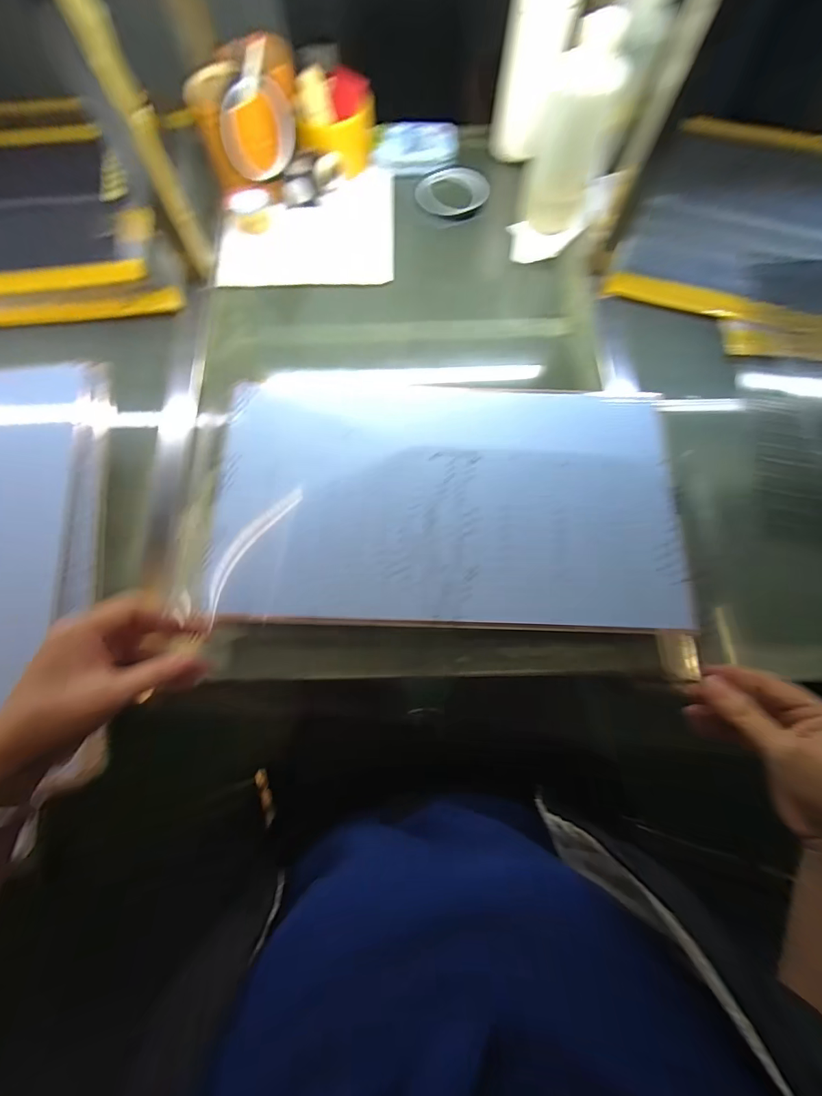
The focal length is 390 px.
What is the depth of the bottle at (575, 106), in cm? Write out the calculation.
Endpoints: (612, 6), (547, 234)
Physical span: about 27.4 cm
Span in pixels = sqrt((612 - 547)^2 + (234 - 6)^2) = 237 px
Distance from the camera = focal length * physical span / span in pixels = 390 * 27.4 / 237 = 45.1 cm
